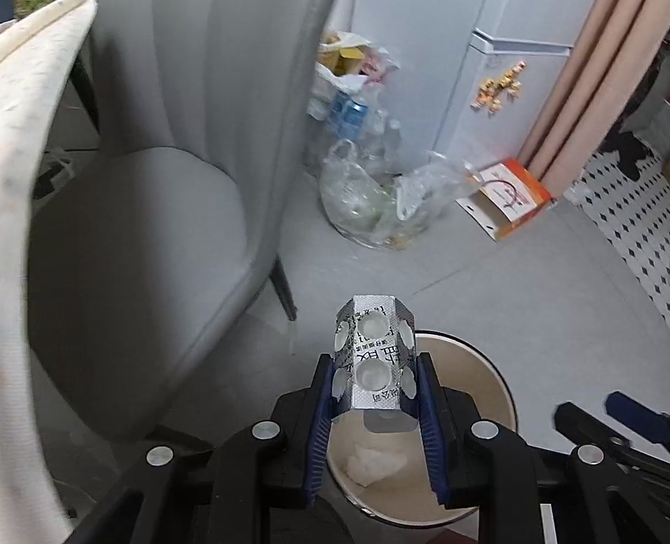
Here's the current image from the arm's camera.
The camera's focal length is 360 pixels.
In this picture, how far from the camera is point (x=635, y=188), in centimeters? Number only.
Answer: 130.6
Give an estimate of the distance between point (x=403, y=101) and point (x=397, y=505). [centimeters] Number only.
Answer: 97.4
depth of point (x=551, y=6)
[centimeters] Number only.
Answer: 54.7
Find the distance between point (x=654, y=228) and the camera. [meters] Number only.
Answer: 1.175
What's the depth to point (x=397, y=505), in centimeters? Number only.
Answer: 40.5
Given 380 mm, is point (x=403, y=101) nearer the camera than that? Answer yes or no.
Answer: No
